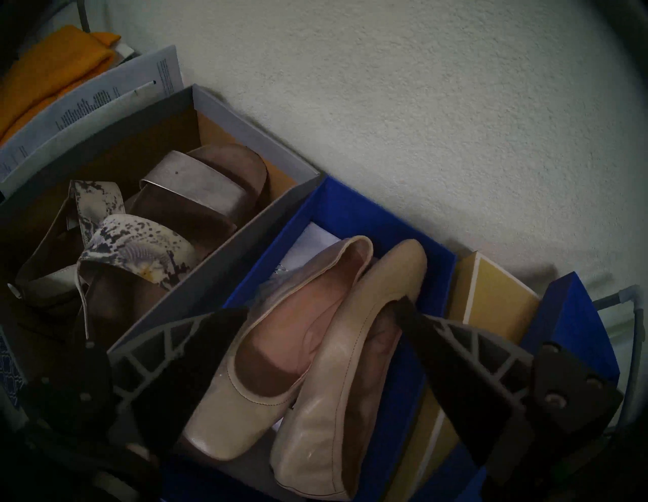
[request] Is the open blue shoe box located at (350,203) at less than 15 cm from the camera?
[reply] No
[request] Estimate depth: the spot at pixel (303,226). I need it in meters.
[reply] About 0.29 m
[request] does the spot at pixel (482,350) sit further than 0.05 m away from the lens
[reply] Yes
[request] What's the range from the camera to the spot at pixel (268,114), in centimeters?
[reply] About 32 cm
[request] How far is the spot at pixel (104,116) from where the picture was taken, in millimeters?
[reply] About 184 mm
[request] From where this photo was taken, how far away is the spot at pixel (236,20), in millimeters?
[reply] About 226 mm
